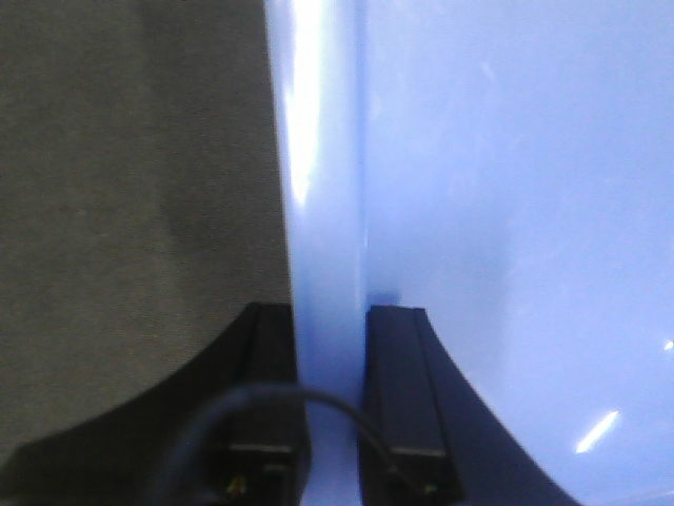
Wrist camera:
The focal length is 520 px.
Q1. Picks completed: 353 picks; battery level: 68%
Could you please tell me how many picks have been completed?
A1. 353 picks

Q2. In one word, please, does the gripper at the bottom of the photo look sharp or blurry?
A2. Blurry

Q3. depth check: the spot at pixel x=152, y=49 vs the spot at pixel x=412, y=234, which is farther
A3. The spot at pixel x=152, y=49.

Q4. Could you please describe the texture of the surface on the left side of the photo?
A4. It is a dark grey-brown surface with a fine, mottled, speckled texture.

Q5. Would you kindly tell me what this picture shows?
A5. A close view from above shows dark gripper fingers at the rim of a smooth, shiny, light blue container, with a dark grey-brown surface to the left.

